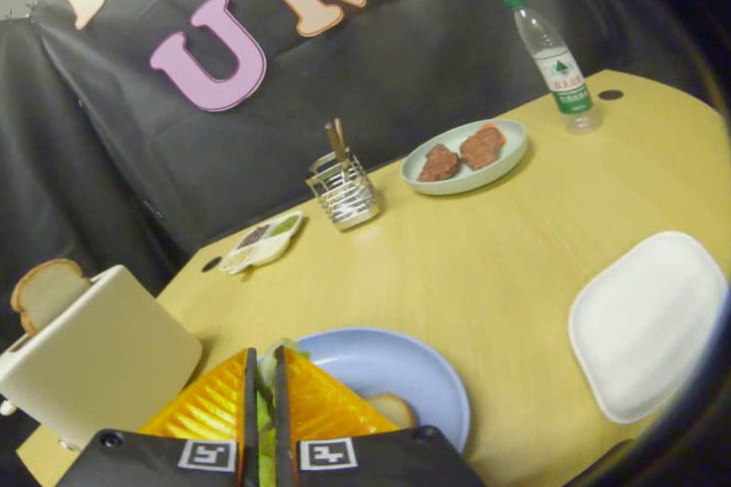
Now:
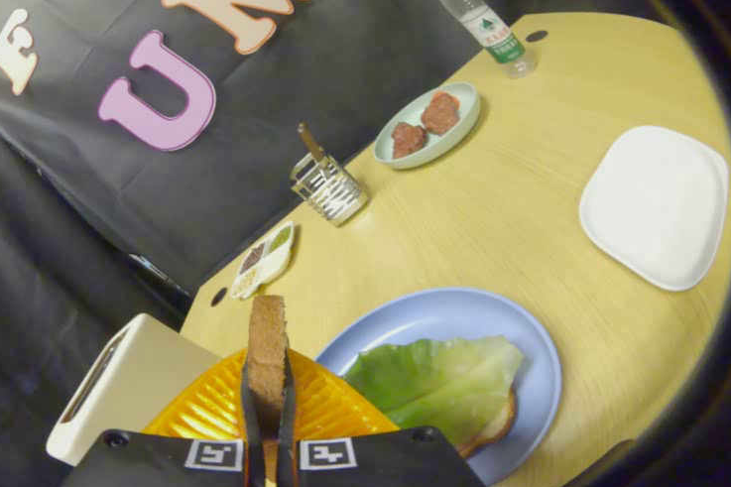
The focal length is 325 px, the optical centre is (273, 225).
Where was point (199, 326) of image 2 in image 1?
[183, 288]
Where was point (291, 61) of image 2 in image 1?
[350, 53]
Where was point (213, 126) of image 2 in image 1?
[256, 97]
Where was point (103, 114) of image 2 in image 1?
[154, 63]
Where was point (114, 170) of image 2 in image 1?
[151, 117]
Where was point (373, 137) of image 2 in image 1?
[407, 151]
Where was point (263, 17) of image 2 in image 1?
[333, 4]
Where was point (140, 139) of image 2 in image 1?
[183, 93]
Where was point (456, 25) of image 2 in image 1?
[528, 60]
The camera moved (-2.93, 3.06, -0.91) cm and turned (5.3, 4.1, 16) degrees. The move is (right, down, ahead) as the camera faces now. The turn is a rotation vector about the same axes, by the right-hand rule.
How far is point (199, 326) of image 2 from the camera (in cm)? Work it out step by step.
In image 1: (183, 288)
Lens distortion: too large to triangulate
Depth by eye ~ 62.8 cm
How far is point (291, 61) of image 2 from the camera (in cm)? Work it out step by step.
In image 1: (350, 53)
Lens distortion: too large to triangulate
Depth by eye ~ 69.0 cm
